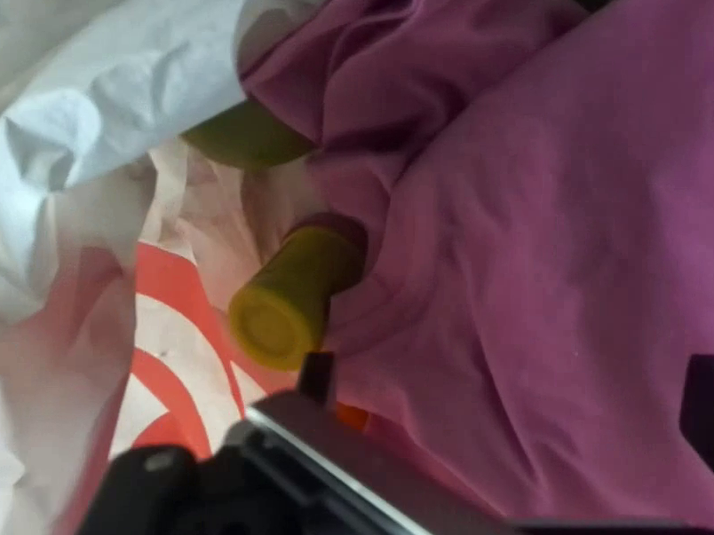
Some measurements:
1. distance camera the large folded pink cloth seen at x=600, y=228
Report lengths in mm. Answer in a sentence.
The large folded pink cloth seen at x=600, y=228 sits 184 millimeters from the camera.
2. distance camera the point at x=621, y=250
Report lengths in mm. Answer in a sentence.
The point at x=621, y=250 sits 182 millimeters from the camera.
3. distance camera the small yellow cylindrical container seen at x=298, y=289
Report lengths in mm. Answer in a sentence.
The small yellow cylindrical container seen at x=298, y=289 sits 251 millimeters from the camera.
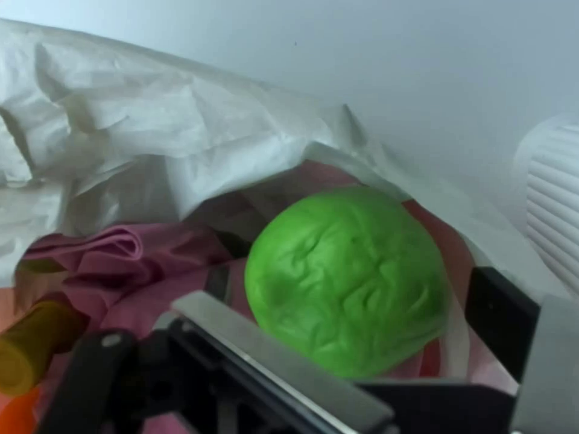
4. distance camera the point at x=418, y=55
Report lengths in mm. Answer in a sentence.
The point at x=418, y=55 sits 231 millimeters from the camera.
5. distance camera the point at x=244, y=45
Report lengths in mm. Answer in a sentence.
The point at x=244, y=45 sits 245 millimeters from the camera.
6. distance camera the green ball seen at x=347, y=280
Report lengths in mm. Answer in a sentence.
The green ball seen at x=347, y=280 sits 123 millimeters from the camera.
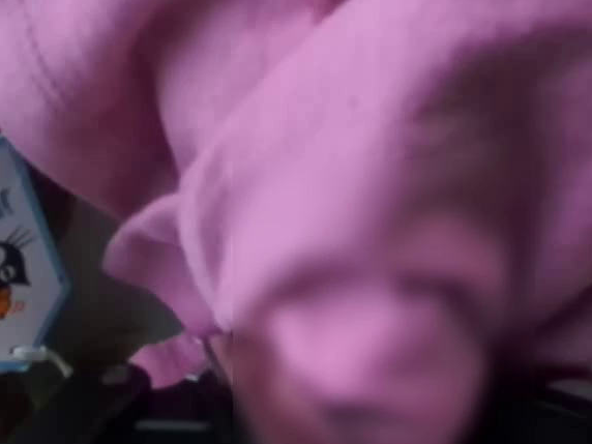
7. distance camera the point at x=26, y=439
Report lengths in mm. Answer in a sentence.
The point at x=26, y=439 sits 100 millimeters from the camera.
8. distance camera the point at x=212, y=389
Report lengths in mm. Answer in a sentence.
The point at x=212, y=389 sits 121 millimeters from the camera.
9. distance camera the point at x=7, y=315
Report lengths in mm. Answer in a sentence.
The point at x=7, y=315 sits 161 millimeters from the camera.
